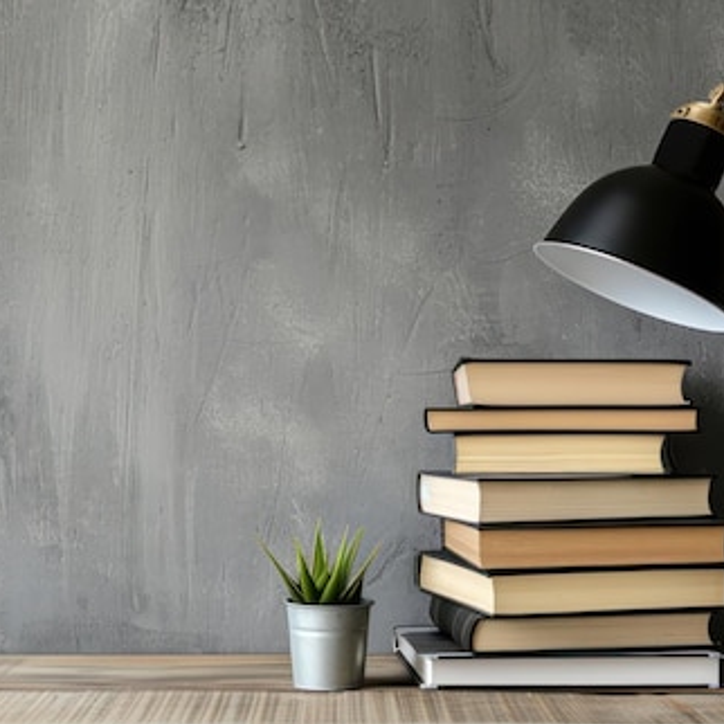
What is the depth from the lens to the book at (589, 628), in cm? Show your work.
Opposite edges: (430, 622), (712, 639)
Physical span across the view ~ 25.1 cm
Span in pixels = sqrt((712 - 430)**2 + (639 - 622)**2) = 283 px
Focal length ~ 1370 px
Distance from the camera = focal length * physical span / span in pixels = 1370 * 25.1 / 283 = 121.5 cm
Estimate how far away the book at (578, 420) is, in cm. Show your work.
Opposite edges: (424, 422), (698, 419)
Physical span across the view ~ 25.4 cm
Span in pixels = sqrt((698 - 424)**2 + (422 - 419)**2) = 274 px
Distance from the camera = focal length * physical span / span in pixels = 1370 * 25.4 / 274 = 127.0 cm
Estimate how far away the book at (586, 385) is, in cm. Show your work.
Opposite edges: (453, 382), (683, 382)
Physical span across the view ~ 21.6 cm
Span in pixels = 683 - 453 = 230 px
Distance from the camera = focal length * physical span / span in pixels = 1370 * 21.6 / 230 = 128.7 cm
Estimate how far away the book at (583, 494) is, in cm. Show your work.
Opposite edges: (417, 498), (710, 502)
Physical span across the view ~ 26.3 cm
Span in pixels = sqrt((710 - 417)**2 + (502 - 498)**2) = 293 px
Distance from the camera = focal length * physical span / span in pixels = 1370 * 26.3 / 293 = 123.0 cm
